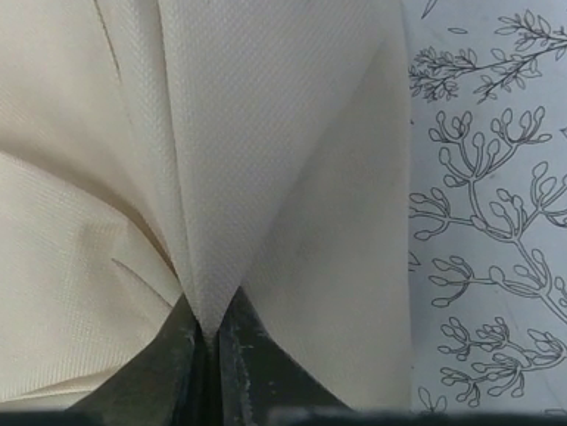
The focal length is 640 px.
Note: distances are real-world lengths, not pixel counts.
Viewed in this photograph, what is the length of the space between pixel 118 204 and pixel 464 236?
11.4 cm

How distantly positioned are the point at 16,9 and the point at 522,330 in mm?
182

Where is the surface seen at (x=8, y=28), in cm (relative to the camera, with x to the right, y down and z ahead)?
(-7.6, -5.1, 16.9)

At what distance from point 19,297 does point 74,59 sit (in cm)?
6.5

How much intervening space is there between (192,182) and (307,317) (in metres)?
0.051

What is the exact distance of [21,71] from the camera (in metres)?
0.169

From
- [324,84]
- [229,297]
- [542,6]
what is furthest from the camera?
[542,6]

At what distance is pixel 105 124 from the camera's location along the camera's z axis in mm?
162

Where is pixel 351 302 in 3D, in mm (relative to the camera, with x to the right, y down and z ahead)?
(17, 23, 167)

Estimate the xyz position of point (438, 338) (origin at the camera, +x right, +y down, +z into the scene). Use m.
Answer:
(0.051, 0.042, 0.218)

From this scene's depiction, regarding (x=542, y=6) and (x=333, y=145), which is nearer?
(x=333, y=145)

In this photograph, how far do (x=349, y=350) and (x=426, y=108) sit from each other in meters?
0.090

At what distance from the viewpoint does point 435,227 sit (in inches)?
8.53

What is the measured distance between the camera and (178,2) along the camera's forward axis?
0.126 m

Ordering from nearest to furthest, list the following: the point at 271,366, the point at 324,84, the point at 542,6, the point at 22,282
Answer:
the point at 271,366
the point at 324,84
the point at 22,282
the point at 542,6

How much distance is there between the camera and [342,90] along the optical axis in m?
0.151

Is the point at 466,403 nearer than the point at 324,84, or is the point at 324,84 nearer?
the point at 324,84

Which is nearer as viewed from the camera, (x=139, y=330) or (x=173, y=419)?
(x=173, y=419)

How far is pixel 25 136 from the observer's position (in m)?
0.168

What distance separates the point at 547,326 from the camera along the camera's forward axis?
211 mm

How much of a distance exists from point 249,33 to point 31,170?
73 millimetres

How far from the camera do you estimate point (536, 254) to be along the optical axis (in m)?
0.211

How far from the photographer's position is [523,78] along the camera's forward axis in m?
0.209
